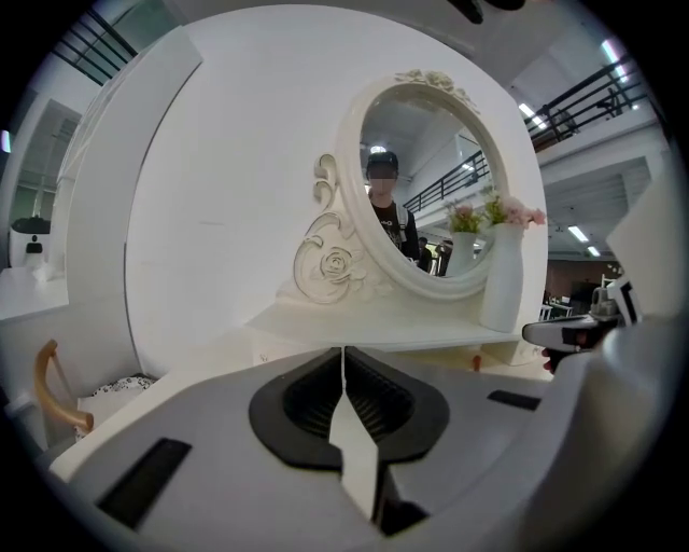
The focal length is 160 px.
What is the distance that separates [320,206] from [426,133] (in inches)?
14.94

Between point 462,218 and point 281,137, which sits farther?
point 462,218

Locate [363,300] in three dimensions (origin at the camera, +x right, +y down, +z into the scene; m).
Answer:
(0.042, 0.055, 0.331)

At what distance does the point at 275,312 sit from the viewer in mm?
274

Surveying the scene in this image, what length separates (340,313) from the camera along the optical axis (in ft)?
1.043

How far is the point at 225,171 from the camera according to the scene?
306mm

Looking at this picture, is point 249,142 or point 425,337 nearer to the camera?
point 425,337

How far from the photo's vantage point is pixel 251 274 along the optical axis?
0.323m

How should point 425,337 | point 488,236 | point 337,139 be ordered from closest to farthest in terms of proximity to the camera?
1. point 425,337
2. point 337,139
3. point 488,236

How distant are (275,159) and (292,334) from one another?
0.364m

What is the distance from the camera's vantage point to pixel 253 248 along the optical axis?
32.0 cm

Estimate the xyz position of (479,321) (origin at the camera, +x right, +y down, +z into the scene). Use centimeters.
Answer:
(32.1, 11.3, 30.7)

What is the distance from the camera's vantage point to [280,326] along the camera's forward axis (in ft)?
0.736

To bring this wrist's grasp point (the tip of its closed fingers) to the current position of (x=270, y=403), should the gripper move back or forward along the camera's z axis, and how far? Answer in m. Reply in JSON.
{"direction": "back", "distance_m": 0.063}

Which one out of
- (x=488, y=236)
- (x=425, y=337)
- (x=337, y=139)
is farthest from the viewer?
(x=488, y=236)

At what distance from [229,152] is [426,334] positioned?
594 mm

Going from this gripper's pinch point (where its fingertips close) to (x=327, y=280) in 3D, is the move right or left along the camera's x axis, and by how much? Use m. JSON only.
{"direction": "left", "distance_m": 0.038}

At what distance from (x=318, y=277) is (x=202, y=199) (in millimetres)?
358

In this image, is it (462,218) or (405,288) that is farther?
(462,218)

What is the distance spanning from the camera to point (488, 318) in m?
0.282

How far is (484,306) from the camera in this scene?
0.299 m

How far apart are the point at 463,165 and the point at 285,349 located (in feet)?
2.019

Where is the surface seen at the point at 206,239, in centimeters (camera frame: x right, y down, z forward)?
(-32.9, -8.1, 31.7)

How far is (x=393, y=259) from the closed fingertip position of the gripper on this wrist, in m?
0.237

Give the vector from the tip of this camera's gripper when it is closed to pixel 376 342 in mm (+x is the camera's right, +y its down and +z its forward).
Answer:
(37, 41, 100)

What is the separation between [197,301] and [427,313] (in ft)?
1.850

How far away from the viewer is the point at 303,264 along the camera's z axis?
1.016ft
